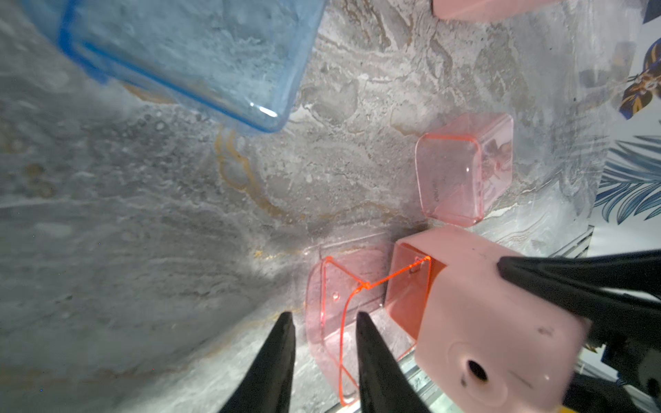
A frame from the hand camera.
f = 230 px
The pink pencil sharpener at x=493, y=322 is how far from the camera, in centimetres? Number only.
9.1
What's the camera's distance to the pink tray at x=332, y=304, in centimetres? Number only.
12.9
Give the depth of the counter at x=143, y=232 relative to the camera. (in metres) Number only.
0.076
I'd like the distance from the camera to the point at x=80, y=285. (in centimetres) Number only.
7.1
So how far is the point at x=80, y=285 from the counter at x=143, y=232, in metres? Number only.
0.021
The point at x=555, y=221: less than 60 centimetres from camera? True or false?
true
